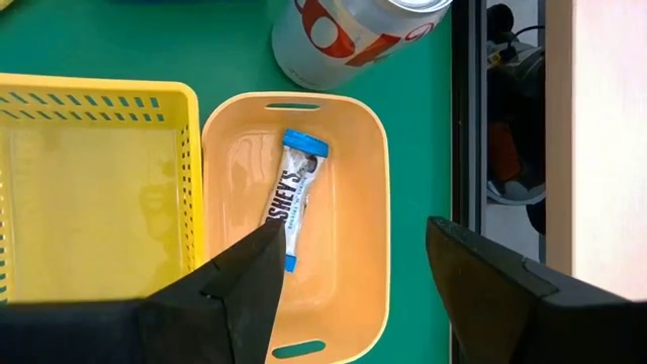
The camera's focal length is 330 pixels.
So how far is the yellow basket at column 96, row 101 from the spot at column 145, row 164? Report lengths in cm. Answer in JSON.
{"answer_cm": 5.1}
What is the distance between the camera and the silver can at column 354, row 35? Report lengths in cm. Answer in JSON.
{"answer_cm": 14.4}
How far away from the viewer does the small orange bin at column 349, row 132 sit? Report lengths in cm. Answer in JSON.
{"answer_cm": 21.3}
